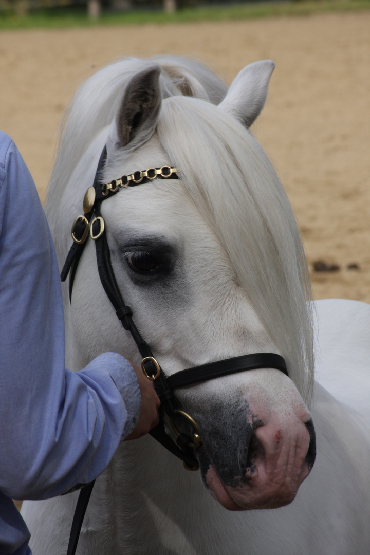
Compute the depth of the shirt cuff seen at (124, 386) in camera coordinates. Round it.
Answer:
93 cm.
